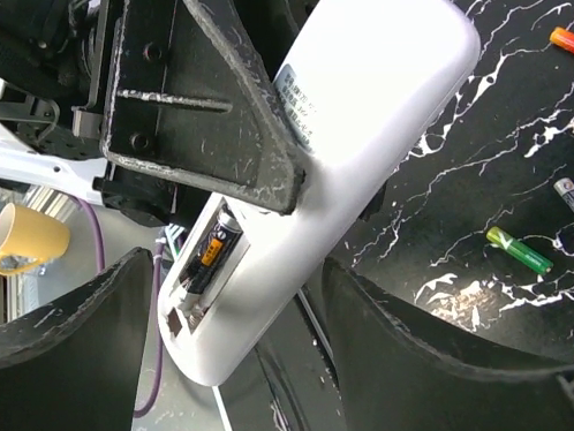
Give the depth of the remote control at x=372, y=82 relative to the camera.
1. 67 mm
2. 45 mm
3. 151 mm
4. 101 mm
4
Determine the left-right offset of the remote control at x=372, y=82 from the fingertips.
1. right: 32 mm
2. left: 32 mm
1
